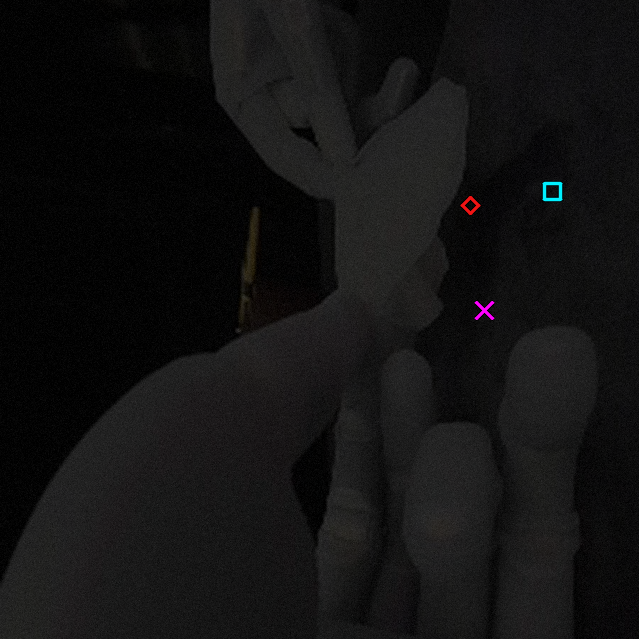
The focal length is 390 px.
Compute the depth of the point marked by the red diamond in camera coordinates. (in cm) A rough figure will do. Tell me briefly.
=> Its depth is about 21 centimetres.
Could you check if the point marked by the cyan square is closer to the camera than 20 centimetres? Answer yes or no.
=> yes
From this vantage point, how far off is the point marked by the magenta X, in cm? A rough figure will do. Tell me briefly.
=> The point marked by the magenta X sits about 18 centimetres away.
